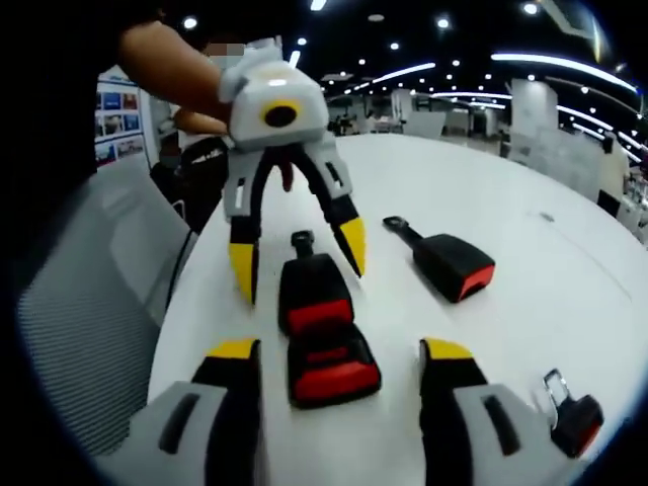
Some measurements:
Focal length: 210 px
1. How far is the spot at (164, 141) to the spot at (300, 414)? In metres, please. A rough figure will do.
2.6m.
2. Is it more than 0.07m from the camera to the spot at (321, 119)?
Yes.
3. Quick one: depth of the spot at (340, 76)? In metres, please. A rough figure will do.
4.8m.
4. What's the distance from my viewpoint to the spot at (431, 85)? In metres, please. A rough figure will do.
4.3m.
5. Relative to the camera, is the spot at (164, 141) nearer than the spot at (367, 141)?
No.
